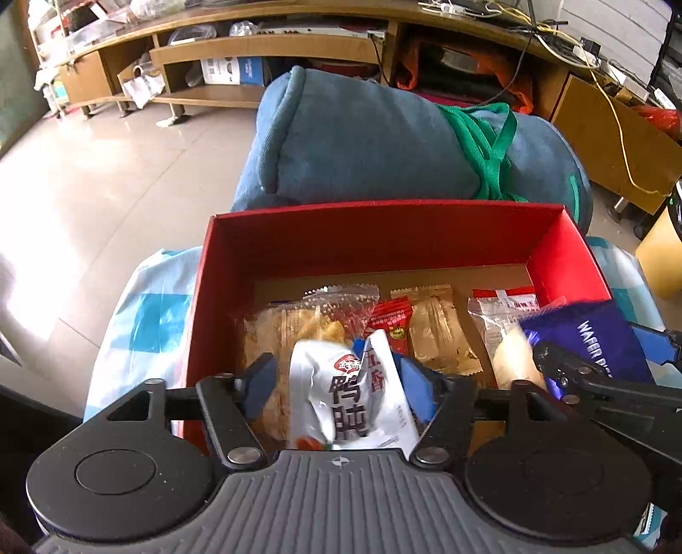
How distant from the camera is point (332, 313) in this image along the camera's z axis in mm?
187

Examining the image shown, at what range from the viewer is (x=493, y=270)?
25.8 centimetres

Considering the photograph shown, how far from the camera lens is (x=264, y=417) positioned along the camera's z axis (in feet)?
0.561

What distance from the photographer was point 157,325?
236mm

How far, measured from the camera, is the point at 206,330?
17.5 centimetres

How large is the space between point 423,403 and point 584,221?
0.991ft

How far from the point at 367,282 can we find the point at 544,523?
0.225 m

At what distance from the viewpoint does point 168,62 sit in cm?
65.4

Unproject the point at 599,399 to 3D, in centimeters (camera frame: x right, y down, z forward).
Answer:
(9.9, 4.3, 8.6)

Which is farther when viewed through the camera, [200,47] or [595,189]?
[595,189]

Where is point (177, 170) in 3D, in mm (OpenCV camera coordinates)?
(-447, -323, 747)

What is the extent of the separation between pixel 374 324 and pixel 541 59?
0.879 metres

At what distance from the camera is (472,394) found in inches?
3.43

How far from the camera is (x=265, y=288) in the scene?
252mm

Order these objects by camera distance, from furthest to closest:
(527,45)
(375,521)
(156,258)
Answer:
(527,45)
(156,258)
(375,521)

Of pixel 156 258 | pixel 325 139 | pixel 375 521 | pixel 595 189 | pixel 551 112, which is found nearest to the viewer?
pixel 375 521

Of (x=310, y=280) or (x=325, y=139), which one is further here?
(x=310, y=280)

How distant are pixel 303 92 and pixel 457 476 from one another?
0.271 metres

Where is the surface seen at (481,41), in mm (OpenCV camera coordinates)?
(334, -587, 530)

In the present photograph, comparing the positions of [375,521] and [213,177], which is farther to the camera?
[213,177]

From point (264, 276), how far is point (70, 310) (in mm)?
613

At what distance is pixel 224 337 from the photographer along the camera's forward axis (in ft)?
0.641

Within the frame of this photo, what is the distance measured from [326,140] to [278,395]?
0.582 feet
